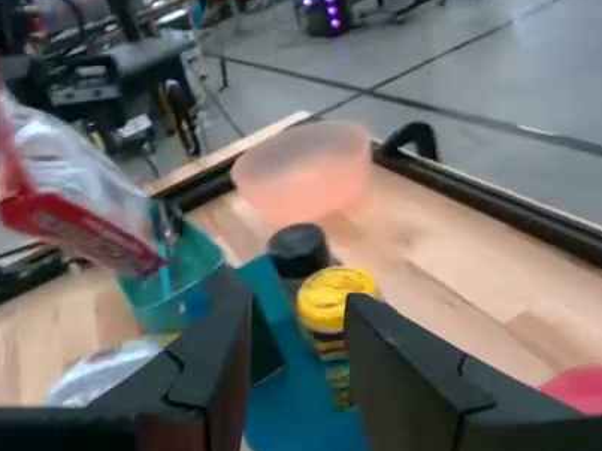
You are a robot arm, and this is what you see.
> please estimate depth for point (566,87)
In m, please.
Point (566,87) sits 2.763 m from the camera.
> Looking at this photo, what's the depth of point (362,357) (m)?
From the viewpoint of this photo, point (362,357) is 0.092 m away.
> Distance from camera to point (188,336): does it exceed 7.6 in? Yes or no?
no
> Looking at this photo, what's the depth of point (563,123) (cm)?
The depth of point (563,123) is 245.2 cm.
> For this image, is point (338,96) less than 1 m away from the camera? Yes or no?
no
